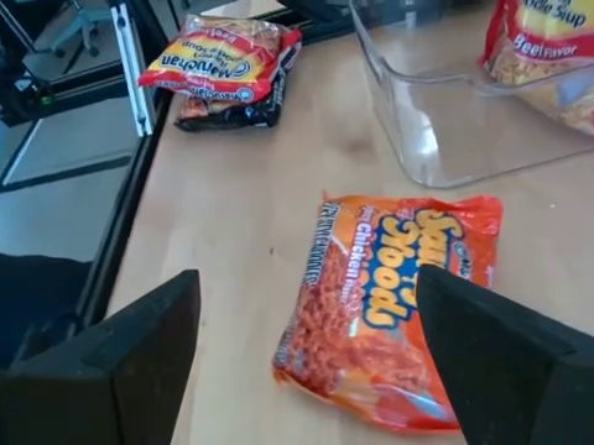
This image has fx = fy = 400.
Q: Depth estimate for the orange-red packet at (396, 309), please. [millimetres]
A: I'd say 227 mm.
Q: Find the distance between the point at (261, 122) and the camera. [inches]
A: The camera is 15 in from the point at (261, 122).
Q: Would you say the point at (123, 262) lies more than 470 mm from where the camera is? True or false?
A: false
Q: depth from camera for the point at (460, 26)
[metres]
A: Close to 0.41 m.
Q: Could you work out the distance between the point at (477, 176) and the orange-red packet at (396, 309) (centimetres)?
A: Around 14 cm, point to point.
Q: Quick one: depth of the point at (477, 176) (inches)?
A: It's roughly 12 in from the lens.
